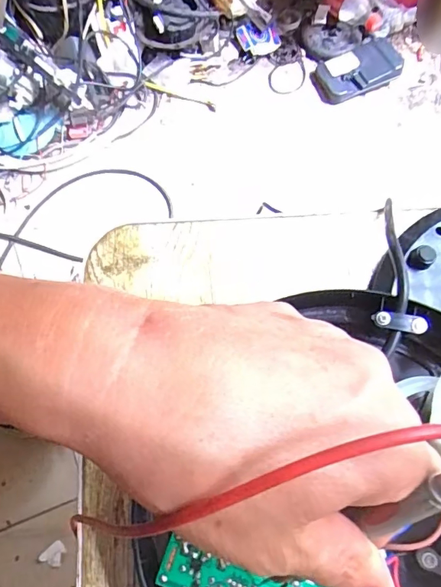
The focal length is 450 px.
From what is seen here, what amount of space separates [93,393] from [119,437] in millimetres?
13

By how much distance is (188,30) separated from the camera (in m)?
0.912

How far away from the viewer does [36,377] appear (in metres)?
0.114

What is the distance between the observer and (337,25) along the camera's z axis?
39.76 inches

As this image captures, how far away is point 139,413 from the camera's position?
0.113 metres

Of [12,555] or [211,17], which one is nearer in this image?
[12,555]

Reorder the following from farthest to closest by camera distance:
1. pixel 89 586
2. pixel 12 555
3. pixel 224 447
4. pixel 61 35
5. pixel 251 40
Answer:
pixel 251 40
pixel 61 35
pixel 12 555
pixel 89 586
pixel 224 447

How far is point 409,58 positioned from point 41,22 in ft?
2.554

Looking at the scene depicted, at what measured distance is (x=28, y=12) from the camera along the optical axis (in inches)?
34.39

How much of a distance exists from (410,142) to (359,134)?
0.112 metres

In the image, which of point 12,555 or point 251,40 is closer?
point 12,555

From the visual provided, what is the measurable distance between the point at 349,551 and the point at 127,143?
0.903 meters

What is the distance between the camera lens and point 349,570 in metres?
0.149

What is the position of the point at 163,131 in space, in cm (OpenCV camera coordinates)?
(-12.1, -34.4, 95.4)

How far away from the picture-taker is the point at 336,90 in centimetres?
95.2

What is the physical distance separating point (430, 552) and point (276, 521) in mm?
165

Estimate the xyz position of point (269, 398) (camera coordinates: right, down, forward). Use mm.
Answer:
(13, 28, 120)

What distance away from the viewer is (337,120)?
0.963 metres

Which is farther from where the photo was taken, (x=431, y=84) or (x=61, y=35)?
(x=431, y=84)

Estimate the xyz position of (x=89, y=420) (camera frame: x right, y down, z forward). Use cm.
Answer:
(-3.3, 3.2, 11.4)

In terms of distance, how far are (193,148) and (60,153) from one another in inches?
10.69

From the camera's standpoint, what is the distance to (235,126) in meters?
0.965

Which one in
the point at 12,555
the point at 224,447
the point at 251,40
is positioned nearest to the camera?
the point at 224,447
